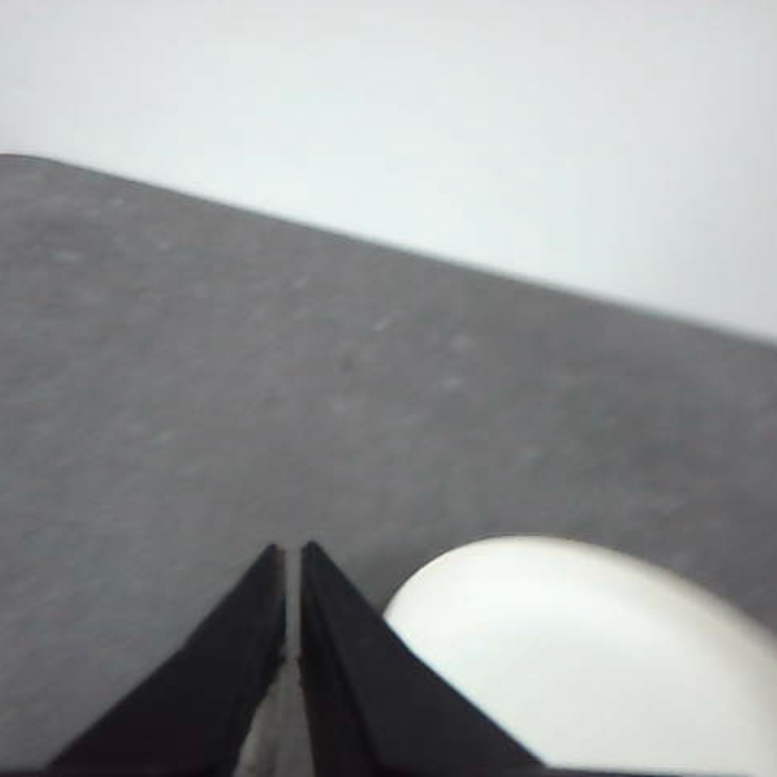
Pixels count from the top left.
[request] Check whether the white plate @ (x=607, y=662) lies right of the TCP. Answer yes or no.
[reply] Yes
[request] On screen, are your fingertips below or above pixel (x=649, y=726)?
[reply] Above
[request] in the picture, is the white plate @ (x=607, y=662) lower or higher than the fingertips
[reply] Lower
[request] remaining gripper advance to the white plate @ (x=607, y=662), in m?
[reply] 0.156
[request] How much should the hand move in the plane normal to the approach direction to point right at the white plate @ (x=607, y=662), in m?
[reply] 0.136 to the right / 0.154 down
